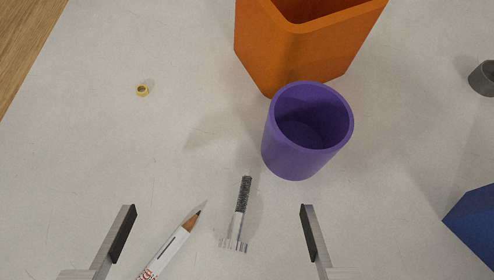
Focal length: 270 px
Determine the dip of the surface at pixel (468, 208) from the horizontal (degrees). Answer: 90°.
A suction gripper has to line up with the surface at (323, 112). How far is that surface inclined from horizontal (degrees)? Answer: 89°.
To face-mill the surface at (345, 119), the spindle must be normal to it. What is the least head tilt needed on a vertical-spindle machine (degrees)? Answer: 90°.
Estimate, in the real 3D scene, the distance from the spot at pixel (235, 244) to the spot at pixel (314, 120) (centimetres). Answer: 11 cm.
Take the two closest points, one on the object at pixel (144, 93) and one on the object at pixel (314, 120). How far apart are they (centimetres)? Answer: 11 cm.
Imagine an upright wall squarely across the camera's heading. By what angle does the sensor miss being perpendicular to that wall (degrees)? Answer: 27°.
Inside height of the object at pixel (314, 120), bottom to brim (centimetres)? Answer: 5 cm.
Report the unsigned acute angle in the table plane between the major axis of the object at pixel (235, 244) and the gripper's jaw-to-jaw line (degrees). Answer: 78°.
